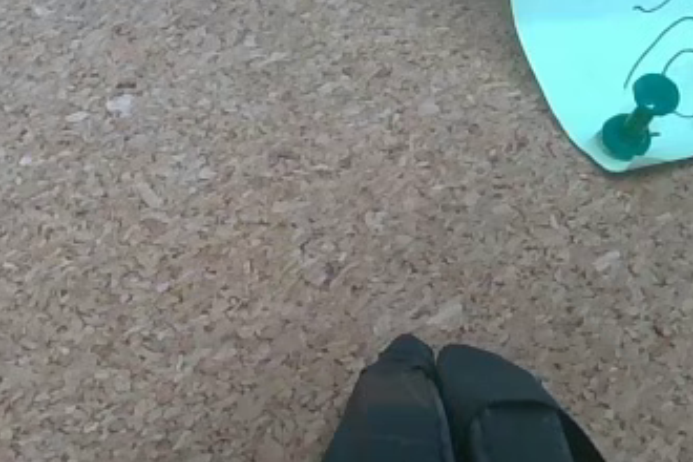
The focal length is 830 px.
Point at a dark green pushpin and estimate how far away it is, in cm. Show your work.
Pixel: (626, 135)
Edge pixels: (611, 156), (669, 78)
Size in the image = sqrt((669 - 611)**2 + (156 - 78)**2) = 97 px
Actual size ~ 1.4 cm
Distance from the camera = focal length * actual size / size in the image = 830 * 1.4 / 97 = 12.0 cm
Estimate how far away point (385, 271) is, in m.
0.114
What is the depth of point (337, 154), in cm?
12.4
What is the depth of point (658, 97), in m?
0.119
